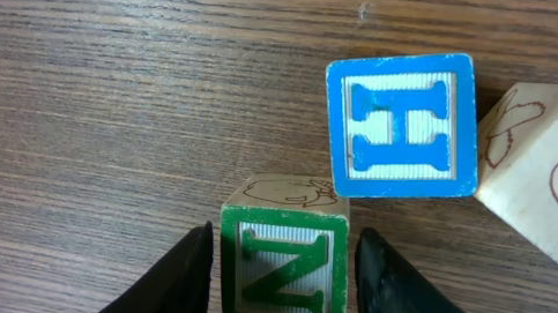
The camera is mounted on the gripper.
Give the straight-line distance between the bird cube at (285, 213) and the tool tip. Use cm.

1.9

